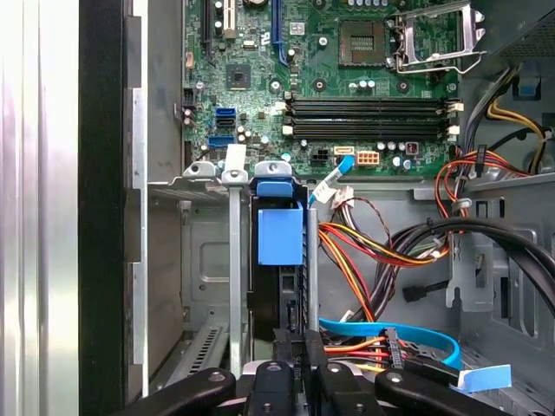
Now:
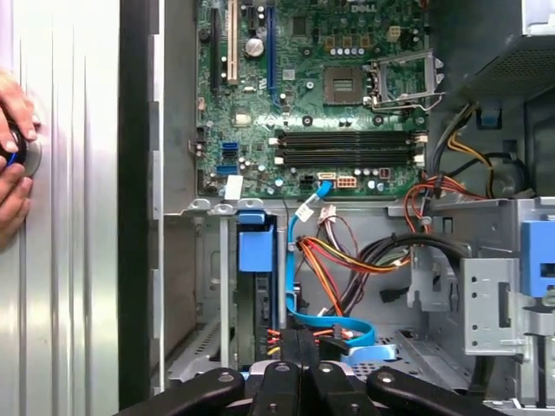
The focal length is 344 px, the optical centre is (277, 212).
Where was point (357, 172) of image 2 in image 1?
[381, 146]
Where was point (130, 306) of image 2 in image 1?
[97, 317]
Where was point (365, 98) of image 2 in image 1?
[388, 59]
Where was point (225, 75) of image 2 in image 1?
[221, 25]
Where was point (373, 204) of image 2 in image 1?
[395, 186]
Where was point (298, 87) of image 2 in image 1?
[309, 44]
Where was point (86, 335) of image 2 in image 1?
[41, 351]
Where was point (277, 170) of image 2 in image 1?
[283, 143]
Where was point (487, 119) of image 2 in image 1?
[525, 88]
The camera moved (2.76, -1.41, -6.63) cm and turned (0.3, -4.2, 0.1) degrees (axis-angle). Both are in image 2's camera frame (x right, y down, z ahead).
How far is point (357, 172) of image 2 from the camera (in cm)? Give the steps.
In image 1: (381, 146)
Lens distortion: small
With the camera's turn undone = (381, 146) rotated by (-0.3, 4.2, -0.1) degrees = (409, 146)
Disparity in x = 409 - 357 = 52 px
Pixels from centre = 409 - 277 = 132 px
Depth = (focal length × move right - pixels from centre × move ahead) / disparity = (344 × 2.76 - 132 × (-6.63)) / 52 = (949.44 - (-875.16)) / 52 = 1824.6 / 52 = 35.1 cm
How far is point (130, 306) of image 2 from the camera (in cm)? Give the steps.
In image 1: (97, 317)
Lens distortion: small
With the camera's turn undone = (97, 317) rotated by (-0.3, 4.2, -0.1) degrees = (128, 316)
Disparity in y = 316 - 306 = 10 px
Pixels from centre = 316 - 212 = 104 px
Depth = (focal length × move down - pixels from centre × move ahead) / disparity = (344 × (-1.41) - 104 × (-6.63)) / 10 = (-485.04 - (-689.52)) / 10 = 204.48 / 10 = 20.4 cm
